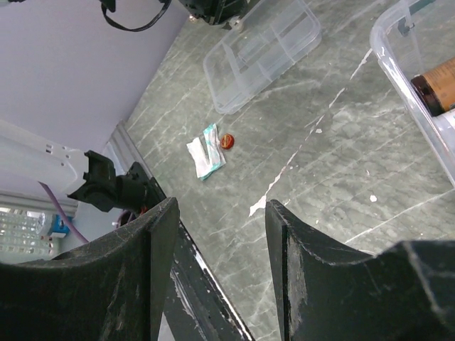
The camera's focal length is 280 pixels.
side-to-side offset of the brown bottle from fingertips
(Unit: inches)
right by 7.3 inches
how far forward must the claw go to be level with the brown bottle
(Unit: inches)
roughly 5.4 inches
